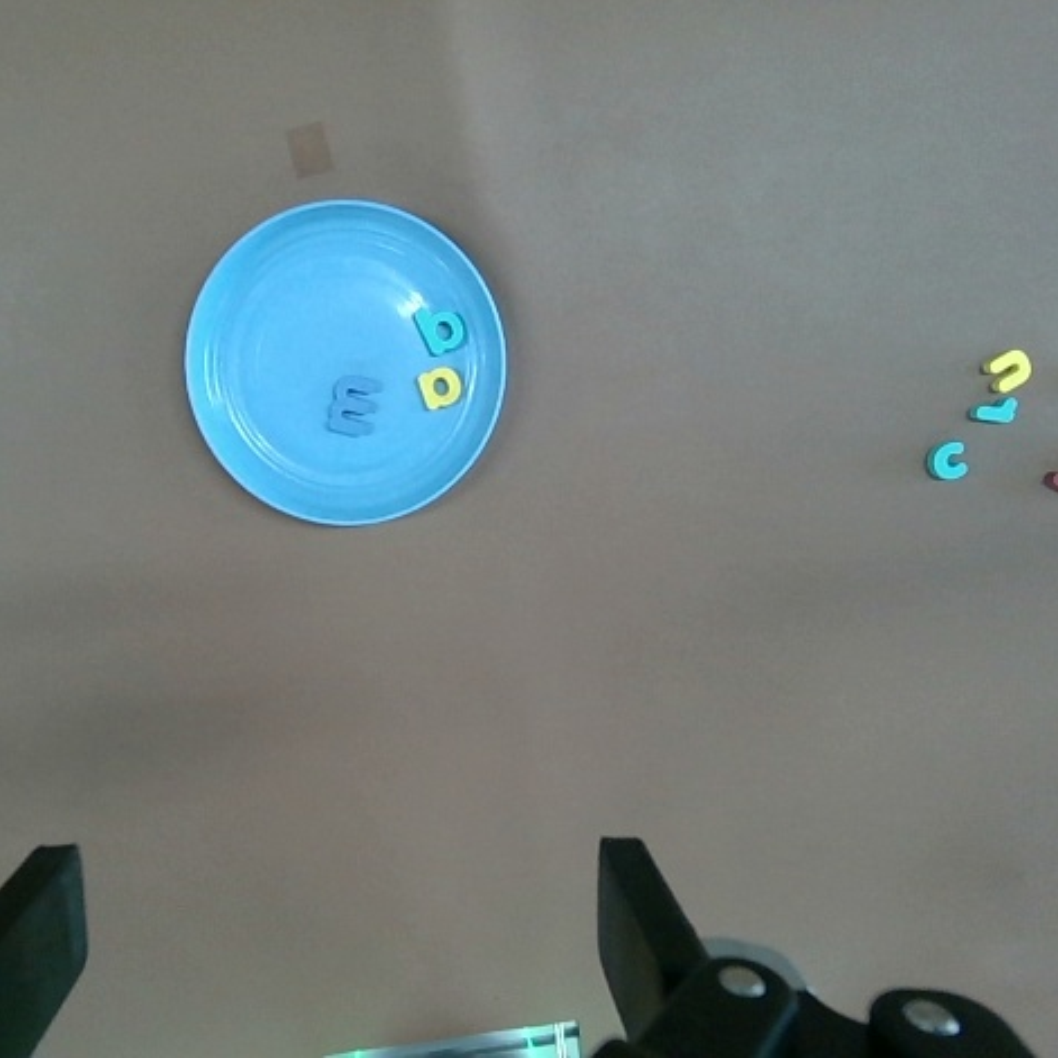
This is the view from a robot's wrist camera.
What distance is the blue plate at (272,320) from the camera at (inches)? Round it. Depth: 22 inches.
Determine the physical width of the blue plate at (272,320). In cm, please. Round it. It's about 20 centimetres across.
